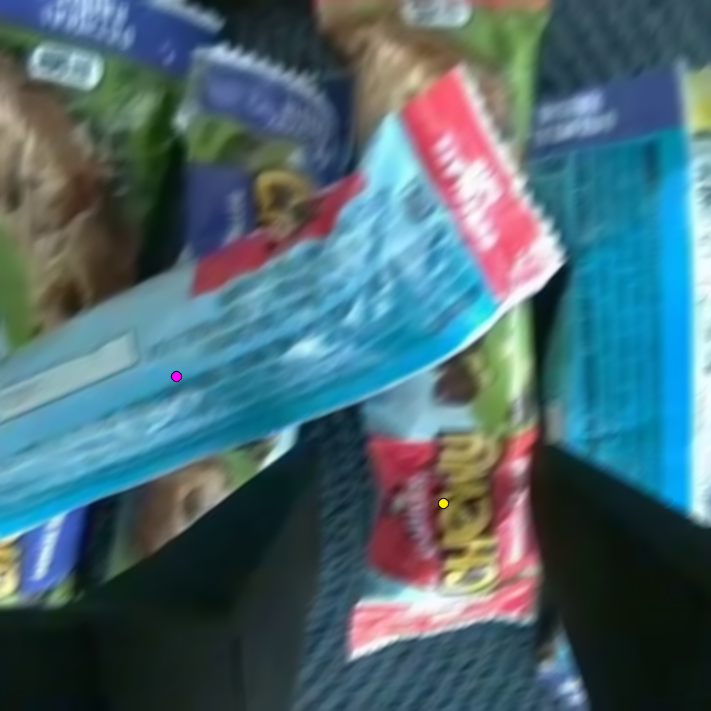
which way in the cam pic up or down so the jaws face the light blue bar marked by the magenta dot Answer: It's up.
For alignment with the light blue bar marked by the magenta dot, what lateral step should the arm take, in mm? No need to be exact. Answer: It's 36 mm to the left.
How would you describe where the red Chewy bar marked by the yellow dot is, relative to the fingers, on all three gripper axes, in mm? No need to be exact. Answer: The red Chewy bar marked by the yellow dot is 2 mm to the right, 3 mm down and 6 mm back.
